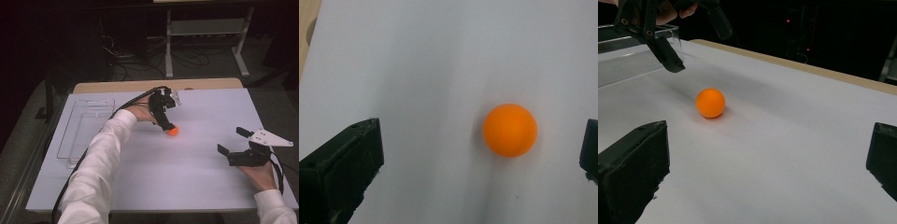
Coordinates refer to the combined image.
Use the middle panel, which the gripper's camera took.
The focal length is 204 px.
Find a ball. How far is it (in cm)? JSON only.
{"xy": [510, 129], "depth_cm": 13.9}
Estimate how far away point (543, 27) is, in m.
0.18
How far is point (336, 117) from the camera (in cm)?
21.5
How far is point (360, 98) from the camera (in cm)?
21.2
